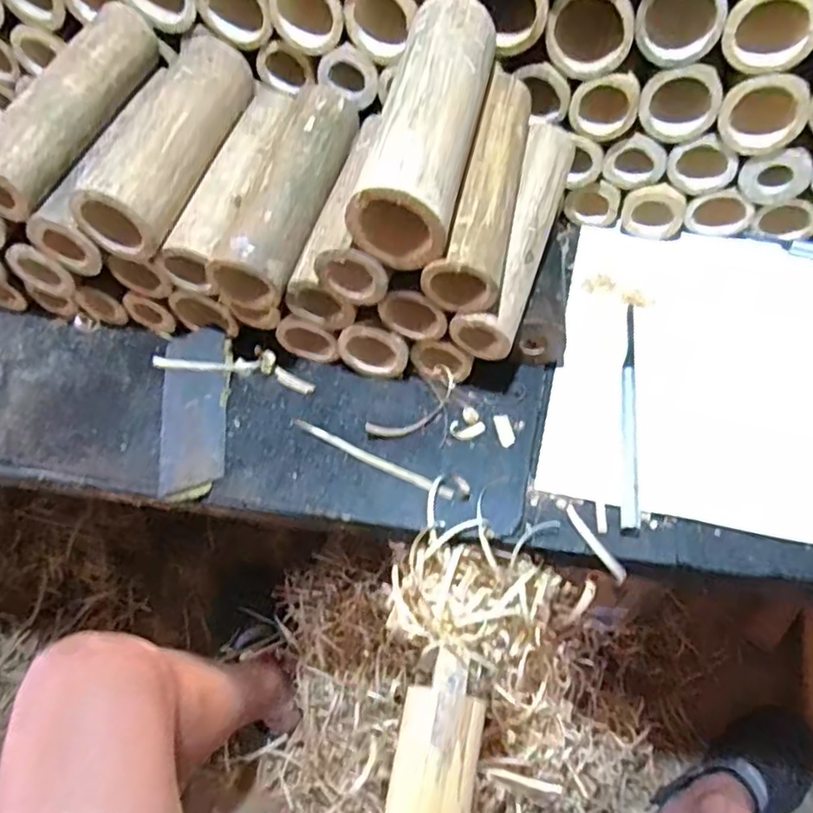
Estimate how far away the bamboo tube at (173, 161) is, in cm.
45.1
